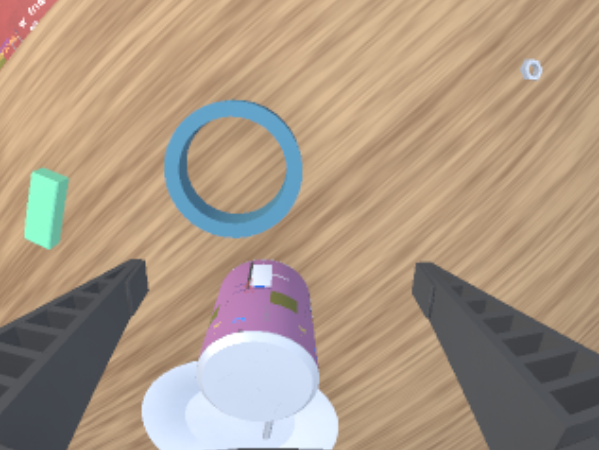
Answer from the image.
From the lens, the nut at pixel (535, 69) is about 280mm away.
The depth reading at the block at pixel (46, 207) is 285mm.
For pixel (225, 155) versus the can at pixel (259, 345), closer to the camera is the can at pixel (259, 345).
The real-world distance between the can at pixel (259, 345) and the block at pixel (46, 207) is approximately 205mm.
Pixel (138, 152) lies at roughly 295mm from the camera.
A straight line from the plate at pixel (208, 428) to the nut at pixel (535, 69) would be 450mm long.
